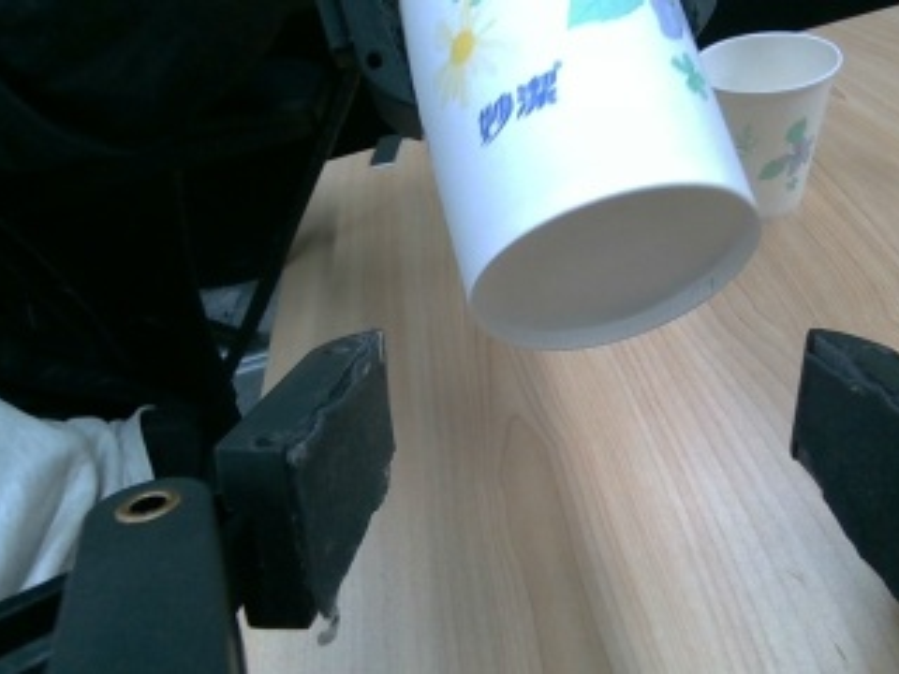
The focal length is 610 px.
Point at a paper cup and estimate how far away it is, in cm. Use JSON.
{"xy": [591, 183], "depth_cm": 9.0}
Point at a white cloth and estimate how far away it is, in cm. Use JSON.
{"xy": [37, 470], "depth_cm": 26.2}
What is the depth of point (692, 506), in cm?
23.1
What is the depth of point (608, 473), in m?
0.249
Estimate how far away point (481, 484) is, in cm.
25.6
